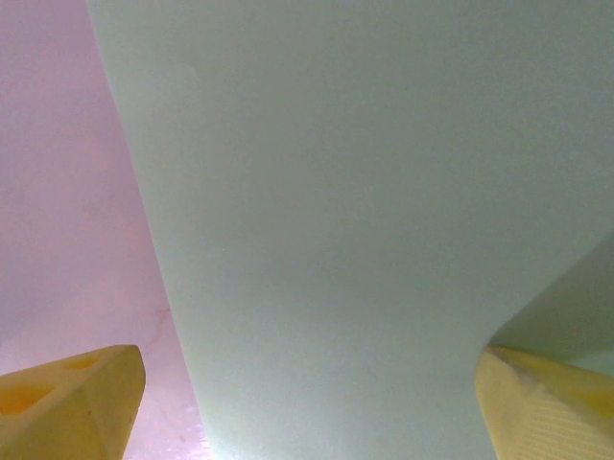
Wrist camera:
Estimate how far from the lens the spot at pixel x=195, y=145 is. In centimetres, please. 9.4
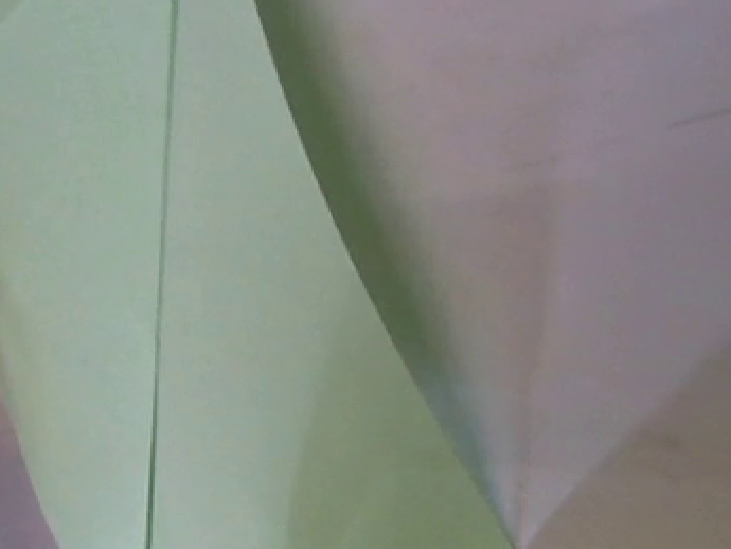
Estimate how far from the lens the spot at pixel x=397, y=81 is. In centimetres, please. 6.7
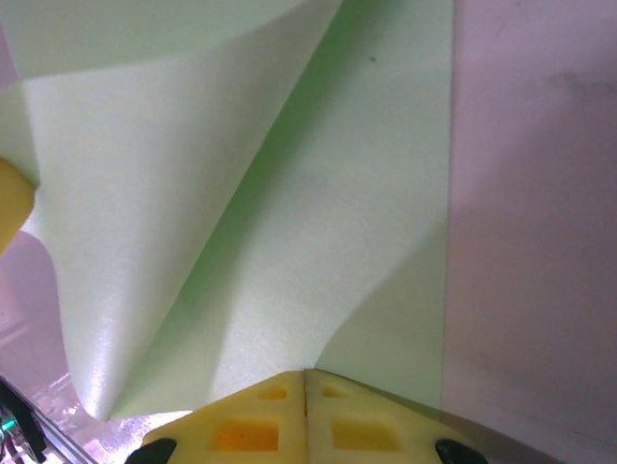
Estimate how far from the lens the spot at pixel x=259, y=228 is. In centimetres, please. 7.9
